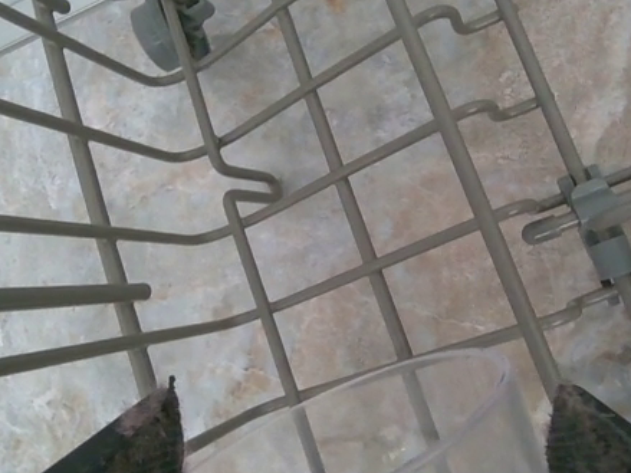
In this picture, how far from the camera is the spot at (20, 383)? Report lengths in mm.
Somewhere near 265 mm.
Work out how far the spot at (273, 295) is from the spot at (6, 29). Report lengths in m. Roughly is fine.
Looks like 0.20 m.
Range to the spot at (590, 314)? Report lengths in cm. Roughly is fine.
It's roughly 18 cm from the lens.
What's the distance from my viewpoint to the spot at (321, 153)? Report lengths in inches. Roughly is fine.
The camera is 9 in from the spot at (321, 153).
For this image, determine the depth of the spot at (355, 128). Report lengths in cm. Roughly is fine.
Close to 22 cm.
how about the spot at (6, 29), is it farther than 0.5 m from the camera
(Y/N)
N.
